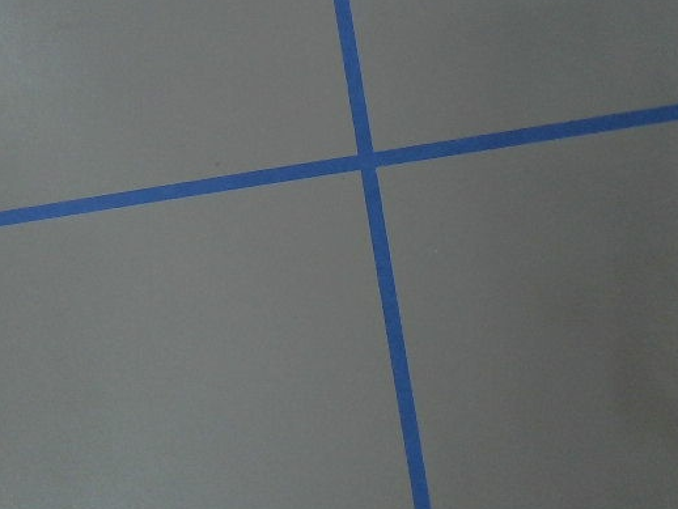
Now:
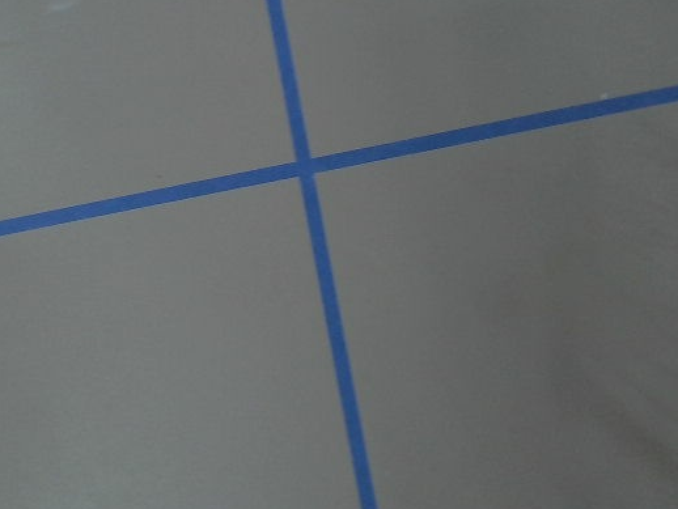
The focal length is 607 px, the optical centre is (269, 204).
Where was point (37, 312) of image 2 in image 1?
[91, 296]
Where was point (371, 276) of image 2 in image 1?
[430, 274]
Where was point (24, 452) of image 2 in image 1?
[73, 435]
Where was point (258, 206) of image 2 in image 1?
[317, 198]
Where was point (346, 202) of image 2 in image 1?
[408, 197]
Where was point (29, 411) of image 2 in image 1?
[80, 395]
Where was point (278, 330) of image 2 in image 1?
[333, 325]
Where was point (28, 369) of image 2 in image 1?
[80, 353]
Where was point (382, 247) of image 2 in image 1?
[444, 246]
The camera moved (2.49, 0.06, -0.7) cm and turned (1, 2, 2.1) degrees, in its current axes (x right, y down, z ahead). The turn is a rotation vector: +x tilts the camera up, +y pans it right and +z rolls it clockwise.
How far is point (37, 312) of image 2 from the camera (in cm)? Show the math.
Match in image 1: (91, 296)
Lens distortion: small
Corrected for the turn = (91, 296) rotated by (-1, -2, -2.1) degrees = (71, 315)
Shift in x = 71 - 37 = 34 px
Pixels from centre = 71 - 269 = -198 px
Depth = (focal length * move right - pixels from centre * move ahead) / shift = (607 * 2.49 - (-198) * (-0.7)) / 34 = (1511.43 - 138.6) / 34 = 1372.83 / 34 = 40.4 cm
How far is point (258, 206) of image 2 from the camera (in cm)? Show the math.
Match in image 1: (317, 198)
Lens distortion: small
Corrected for the turn = (317, 198) rotated by (-1, -2, -2.1) degrees = (296, 207)
Shift in x = 296 - 258 = 38 px
Pixels from centre = 296 - 269 = 27 px
Depth = (focal length * move right - pixels from centre * move ahead) / shift = (607 * 2.49 - 27 * (-0.7)) / 38 = (1511.43 - (-18.9)) / 38 = 1530.33 / 38 = 40.3 cm
